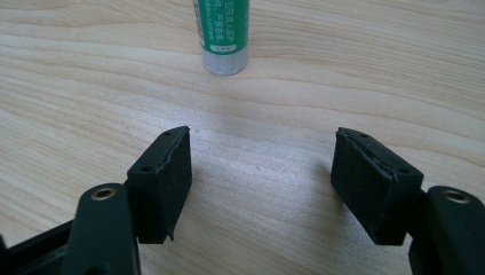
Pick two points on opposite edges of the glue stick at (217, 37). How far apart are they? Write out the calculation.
Actual size: about 2.2 cm
Edge pixels: (200, 37), (247, 37)
Size in pixels = 247 - 200 = 47 px
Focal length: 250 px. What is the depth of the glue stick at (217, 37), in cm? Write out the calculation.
Depth = focal length * actual size / size in pixels = 250 * 2.2 / 47 = 11.7 cm
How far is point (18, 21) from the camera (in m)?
0.154
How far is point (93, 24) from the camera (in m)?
0.153
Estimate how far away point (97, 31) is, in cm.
15.0
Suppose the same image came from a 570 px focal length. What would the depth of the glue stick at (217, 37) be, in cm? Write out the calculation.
Depth = focal length * actual size / size in pixels = 570 * 2.2 / 47 = 26.7 cm
